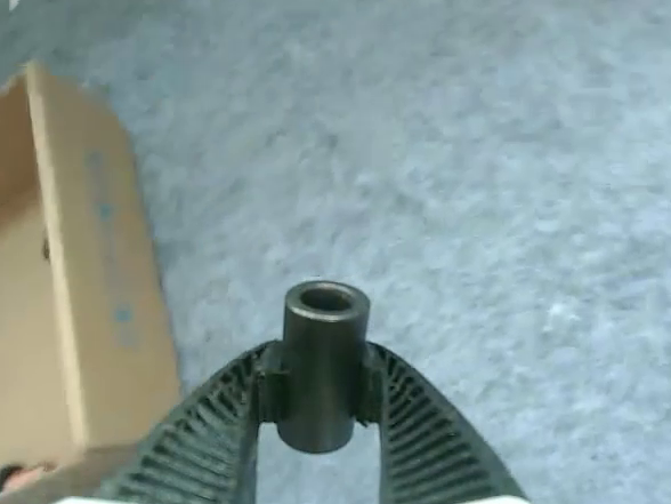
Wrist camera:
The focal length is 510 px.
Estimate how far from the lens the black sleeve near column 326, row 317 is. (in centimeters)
11 cm.

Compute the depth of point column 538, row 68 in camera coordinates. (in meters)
0.19 m.

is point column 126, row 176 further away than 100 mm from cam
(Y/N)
Y.

